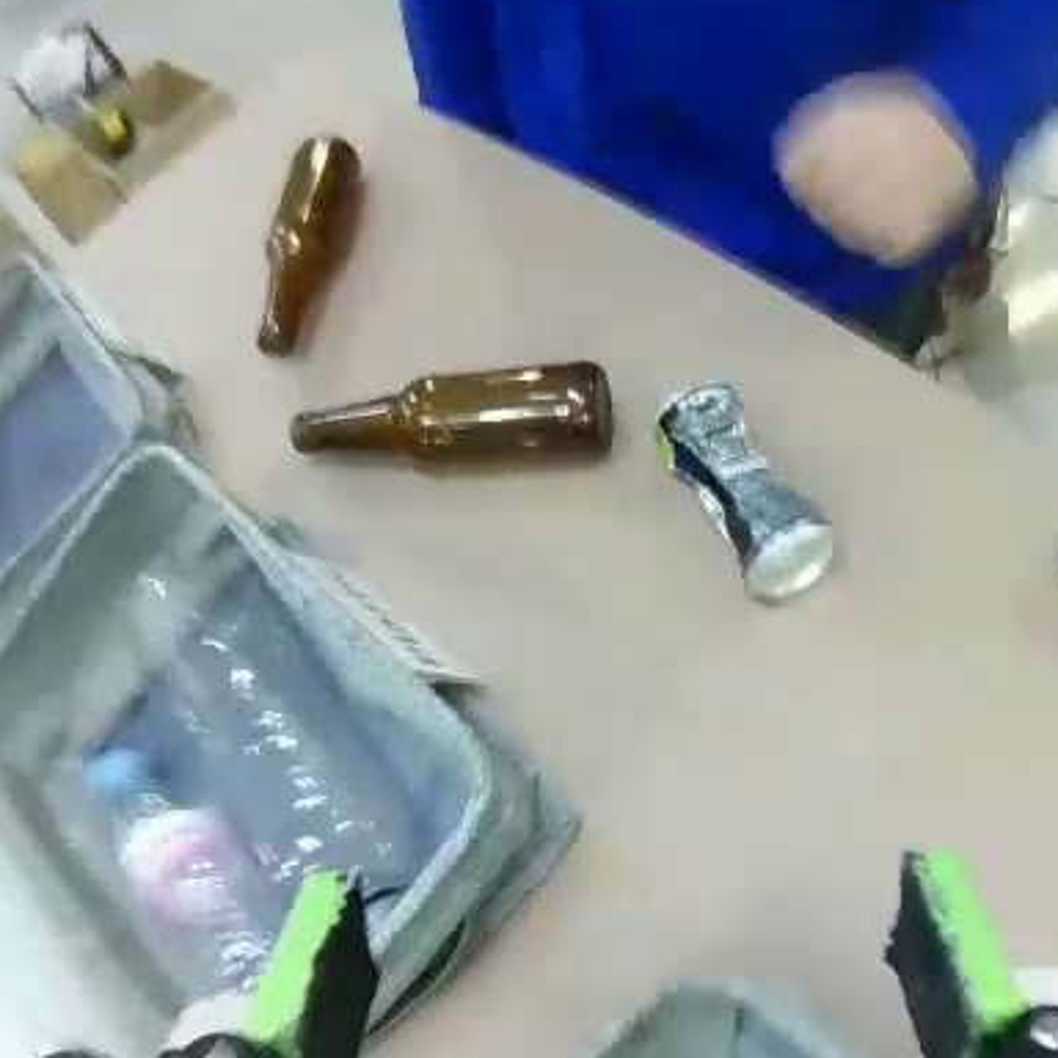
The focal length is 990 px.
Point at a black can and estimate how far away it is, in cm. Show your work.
Pixel: (748, 489)
Opposite edges: (687, 392), (808, 589)
Size in the image = √((808 - 687)² + (589 - 392)²) = 231 px
Real size ≈ 12.0 cm
Depth = focal length · real size / size in the image = 990 · 12.0 / 231 = 51.4 cm
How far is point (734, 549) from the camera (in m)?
0.500
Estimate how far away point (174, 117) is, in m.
2.155
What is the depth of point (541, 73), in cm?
64.0
